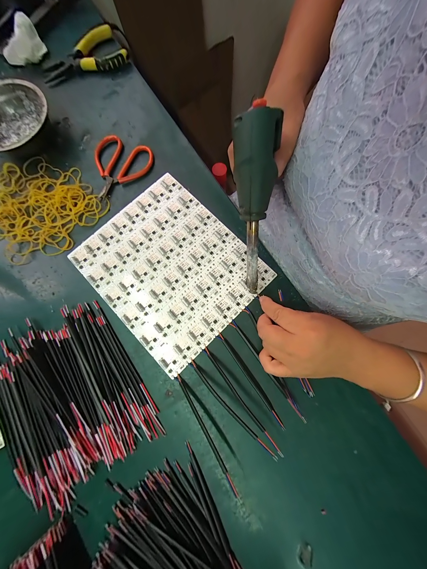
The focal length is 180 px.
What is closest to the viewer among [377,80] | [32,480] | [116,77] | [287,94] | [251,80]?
[377,80]

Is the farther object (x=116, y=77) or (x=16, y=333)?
(x=116, y=77)

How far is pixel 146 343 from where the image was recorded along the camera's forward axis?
252 mm

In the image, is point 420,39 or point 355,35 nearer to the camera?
point 420,39

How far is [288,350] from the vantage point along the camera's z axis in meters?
0.198

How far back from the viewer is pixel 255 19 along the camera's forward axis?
0.593 meters

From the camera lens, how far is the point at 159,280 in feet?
0.883

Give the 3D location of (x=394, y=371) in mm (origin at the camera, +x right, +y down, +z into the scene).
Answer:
(187, 90, 191)

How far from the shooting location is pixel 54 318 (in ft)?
0.855

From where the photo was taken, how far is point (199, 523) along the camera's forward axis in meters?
0.212

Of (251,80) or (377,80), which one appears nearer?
(377,80)

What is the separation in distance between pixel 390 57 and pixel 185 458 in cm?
41.6

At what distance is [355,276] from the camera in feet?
0.569

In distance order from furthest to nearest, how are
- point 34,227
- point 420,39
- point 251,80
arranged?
1. point 251,80
2. point 34,227
3. point 420,39

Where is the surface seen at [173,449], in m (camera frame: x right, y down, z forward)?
(-0.050, 0.205, 0.230)

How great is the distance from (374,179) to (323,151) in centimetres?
5.0

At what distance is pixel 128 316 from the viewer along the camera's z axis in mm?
260

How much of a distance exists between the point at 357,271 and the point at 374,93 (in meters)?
0.138

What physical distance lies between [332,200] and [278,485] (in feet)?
1.059

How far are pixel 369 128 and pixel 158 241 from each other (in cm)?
25.4

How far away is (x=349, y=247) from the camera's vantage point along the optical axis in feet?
0.557

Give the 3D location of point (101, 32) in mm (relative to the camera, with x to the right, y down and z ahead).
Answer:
(-185, -416, 304)

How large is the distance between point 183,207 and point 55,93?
1.014ft
